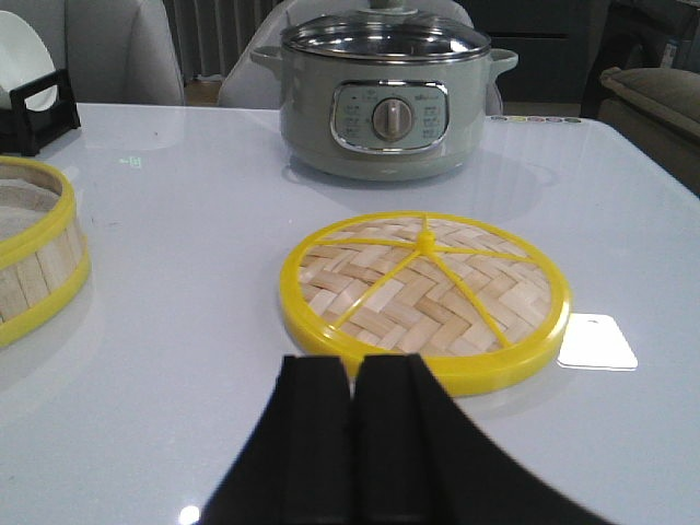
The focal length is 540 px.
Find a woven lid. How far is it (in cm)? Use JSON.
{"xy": [448, 289], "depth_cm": 37.5}
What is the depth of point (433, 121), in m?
0.55
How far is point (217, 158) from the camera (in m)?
0.67
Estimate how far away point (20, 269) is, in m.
0.36
